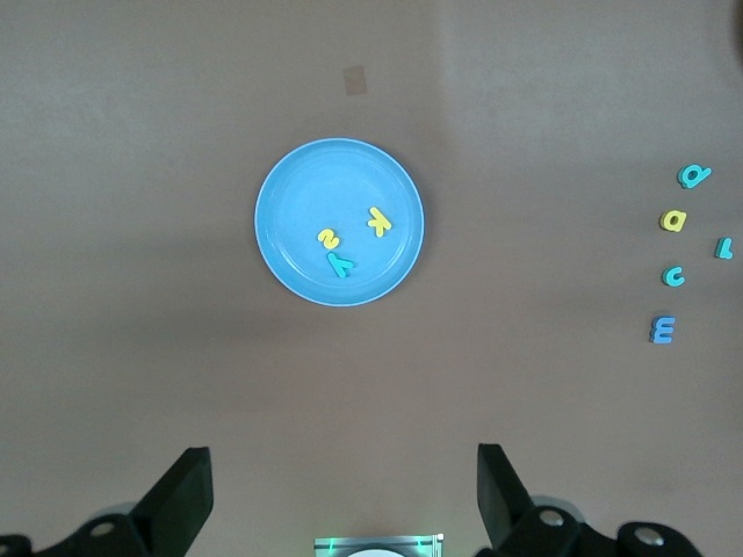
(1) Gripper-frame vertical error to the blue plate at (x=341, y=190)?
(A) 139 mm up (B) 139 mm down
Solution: (A)
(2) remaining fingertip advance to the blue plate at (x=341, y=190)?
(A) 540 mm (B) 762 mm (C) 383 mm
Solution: (C)
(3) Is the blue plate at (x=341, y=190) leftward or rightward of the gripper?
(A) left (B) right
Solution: (A)
